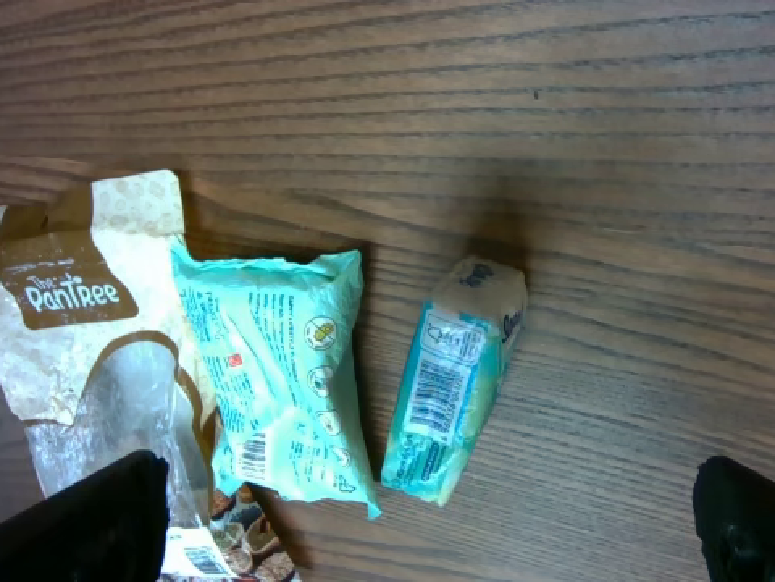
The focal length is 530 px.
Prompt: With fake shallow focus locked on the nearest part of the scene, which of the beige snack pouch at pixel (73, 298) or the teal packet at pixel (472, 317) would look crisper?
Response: the teal packet

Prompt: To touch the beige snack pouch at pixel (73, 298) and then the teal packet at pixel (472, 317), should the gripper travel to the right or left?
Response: right

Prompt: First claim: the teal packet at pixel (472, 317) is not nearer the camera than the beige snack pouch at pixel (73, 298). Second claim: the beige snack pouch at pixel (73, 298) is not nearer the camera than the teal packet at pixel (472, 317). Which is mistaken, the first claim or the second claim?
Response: the first claim

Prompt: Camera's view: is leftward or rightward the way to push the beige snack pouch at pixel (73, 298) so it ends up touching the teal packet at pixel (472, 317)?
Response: rightward

